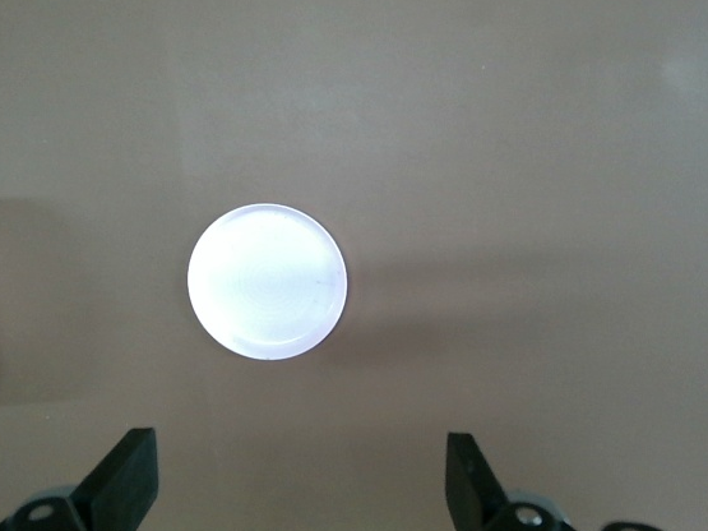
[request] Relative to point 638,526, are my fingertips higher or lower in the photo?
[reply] higher
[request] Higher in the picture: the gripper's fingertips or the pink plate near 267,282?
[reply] the pink plate near 267,282
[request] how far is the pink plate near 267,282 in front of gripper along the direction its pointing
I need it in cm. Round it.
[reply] 42 centimeters
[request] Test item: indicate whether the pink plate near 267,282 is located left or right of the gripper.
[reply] left
